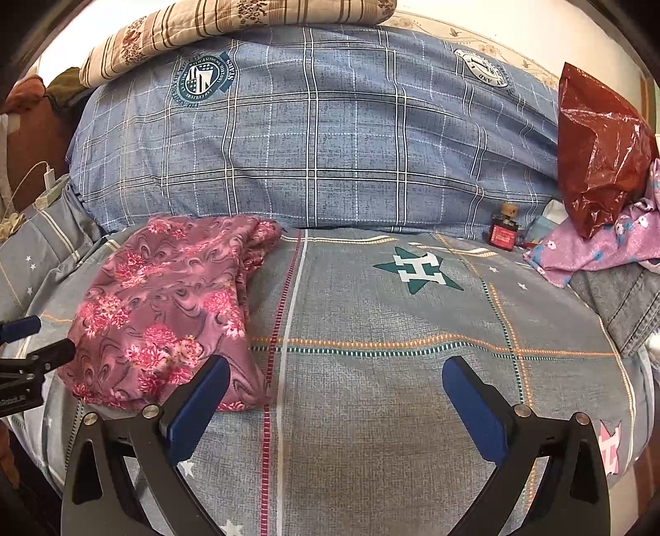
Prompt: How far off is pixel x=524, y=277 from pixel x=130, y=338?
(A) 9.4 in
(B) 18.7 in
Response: (B) 18.7 in

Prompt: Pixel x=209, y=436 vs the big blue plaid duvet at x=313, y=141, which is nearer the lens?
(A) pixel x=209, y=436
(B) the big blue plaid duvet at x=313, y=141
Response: (A) pixel x=209, y=436

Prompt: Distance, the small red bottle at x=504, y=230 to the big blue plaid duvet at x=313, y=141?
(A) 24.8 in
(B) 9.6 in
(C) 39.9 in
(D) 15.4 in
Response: (D) 15.4 in

